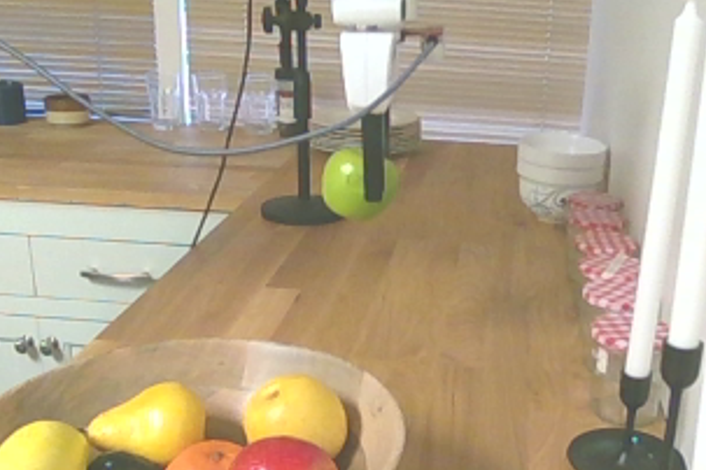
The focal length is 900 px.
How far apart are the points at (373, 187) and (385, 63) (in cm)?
14.5
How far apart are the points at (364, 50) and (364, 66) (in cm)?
1.5
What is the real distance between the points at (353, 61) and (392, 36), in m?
0.04
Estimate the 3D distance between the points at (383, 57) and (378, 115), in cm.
7.4
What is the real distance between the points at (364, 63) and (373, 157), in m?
0.11
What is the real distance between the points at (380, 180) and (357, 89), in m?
0.12
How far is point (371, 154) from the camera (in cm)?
90.9
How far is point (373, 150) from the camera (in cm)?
90.6
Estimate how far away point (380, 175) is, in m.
0.92
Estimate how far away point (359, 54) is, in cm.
82.9
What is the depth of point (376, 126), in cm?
89.5
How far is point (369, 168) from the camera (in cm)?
91.6
